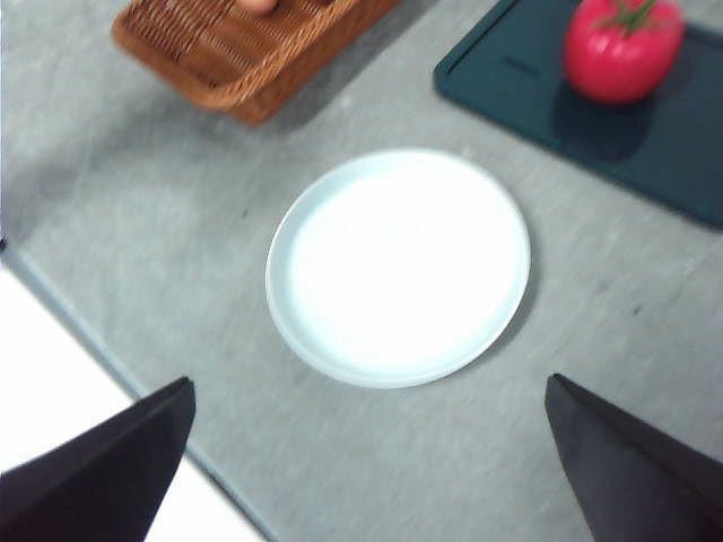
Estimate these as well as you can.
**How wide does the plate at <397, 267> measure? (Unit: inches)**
7.4 inches

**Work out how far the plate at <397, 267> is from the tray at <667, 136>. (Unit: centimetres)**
21.8 centimetres

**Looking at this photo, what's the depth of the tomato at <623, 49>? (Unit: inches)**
13.5 inches

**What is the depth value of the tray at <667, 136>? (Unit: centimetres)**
37.3 centimetres

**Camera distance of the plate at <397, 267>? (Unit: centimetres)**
37.1 centimetres

